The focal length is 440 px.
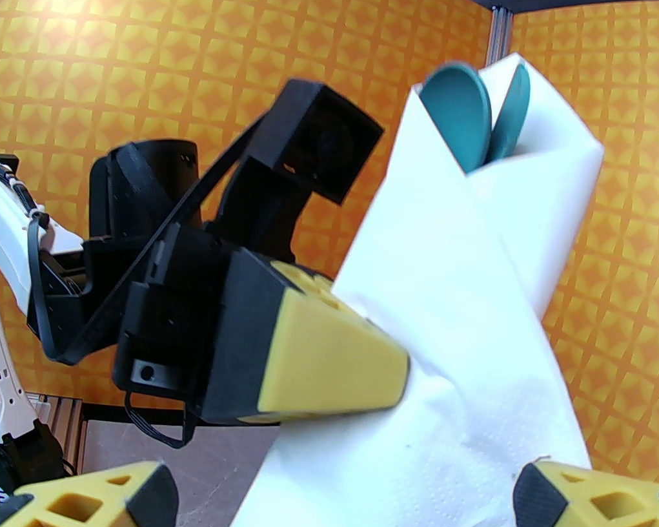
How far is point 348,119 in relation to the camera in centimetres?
17.8

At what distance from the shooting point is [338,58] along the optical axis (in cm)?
71.8

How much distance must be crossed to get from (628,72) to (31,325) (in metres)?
0.871

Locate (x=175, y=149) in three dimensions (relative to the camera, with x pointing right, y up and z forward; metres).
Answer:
(-0.084, 0.062, 0.219)

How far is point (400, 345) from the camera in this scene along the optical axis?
0.384 feet

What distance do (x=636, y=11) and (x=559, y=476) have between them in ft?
2.743

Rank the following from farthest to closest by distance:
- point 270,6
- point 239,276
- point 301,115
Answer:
point 270,6, point 301,115, point 239,276

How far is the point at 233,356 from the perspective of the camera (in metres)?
0.134

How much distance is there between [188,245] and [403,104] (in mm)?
731

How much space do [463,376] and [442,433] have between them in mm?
16

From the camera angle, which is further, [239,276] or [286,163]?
[286,163]

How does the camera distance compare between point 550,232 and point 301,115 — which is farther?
point 301,115

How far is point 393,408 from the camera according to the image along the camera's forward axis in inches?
4.43

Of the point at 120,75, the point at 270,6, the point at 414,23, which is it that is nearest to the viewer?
the point at 120,75

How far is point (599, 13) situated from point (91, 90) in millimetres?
916

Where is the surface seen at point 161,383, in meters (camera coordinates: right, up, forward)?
(-0.064, -0.045, 0.150)

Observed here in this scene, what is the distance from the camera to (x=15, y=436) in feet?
1.056

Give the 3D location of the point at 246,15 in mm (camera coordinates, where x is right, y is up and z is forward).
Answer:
(-143, 420, 634)

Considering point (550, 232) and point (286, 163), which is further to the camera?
point (286, 163)

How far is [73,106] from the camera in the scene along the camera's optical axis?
0.558m

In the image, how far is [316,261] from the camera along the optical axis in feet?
2.625

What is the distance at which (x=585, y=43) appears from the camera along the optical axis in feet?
2.073

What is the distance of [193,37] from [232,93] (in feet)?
0.396
